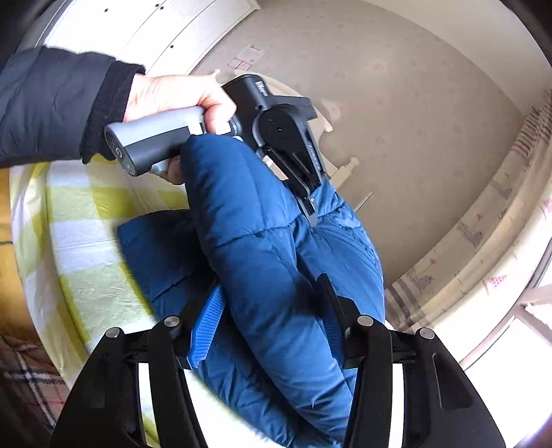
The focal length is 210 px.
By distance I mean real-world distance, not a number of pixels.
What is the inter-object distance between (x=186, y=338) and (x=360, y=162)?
134.0 centimetres

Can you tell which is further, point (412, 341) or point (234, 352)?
point (234, 352)

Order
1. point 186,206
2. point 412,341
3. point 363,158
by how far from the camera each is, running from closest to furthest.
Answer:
point 412,341 < point 186,206 < point 363,158

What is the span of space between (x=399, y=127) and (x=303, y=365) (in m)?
1.441

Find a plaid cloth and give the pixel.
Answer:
(31, 372)

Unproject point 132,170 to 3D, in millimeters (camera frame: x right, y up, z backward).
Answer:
(-98, 38, -115)

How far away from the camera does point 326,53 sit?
1.208 metres

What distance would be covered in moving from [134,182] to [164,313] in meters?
0.208

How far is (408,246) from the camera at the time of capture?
3.675ft

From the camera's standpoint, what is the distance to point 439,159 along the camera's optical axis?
3.281 ft

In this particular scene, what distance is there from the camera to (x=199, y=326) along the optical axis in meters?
0.071

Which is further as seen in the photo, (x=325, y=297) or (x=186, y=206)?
(x=186, y=206)

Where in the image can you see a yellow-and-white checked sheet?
(79, 224)

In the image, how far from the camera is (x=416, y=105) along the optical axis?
40.09 inches

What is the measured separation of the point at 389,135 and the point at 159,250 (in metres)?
1.393

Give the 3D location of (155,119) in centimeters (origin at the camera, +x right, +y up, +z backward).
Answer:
(-8.5, 7.5, -11.6)

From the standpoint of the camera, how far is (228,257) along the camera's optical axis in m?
0.107

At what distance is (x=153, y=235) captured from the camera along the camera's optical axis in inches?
6.30

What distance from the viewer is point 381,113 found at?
1.122 meters
